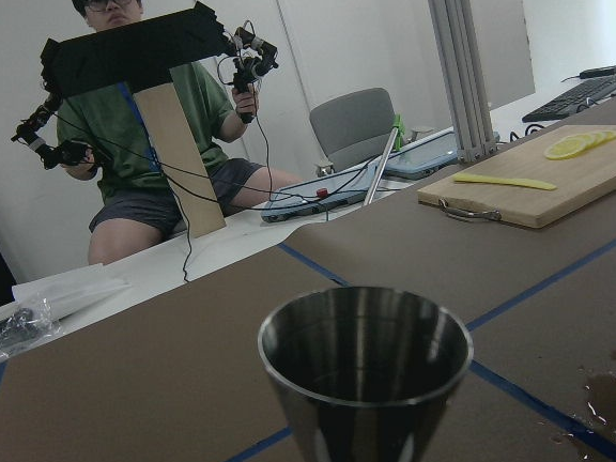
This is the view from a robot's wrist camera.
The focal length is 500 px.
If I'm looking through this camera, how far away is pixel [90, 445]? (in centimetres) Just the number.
43.4
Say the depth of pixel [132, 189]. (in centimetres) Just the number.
161.2
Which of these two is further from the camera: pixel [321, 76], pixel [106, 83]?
pixel [321, 76]
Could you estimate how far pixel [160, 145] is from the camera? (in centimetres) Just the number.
125.3
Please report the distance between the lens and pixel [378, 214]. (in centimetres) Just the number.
76.5
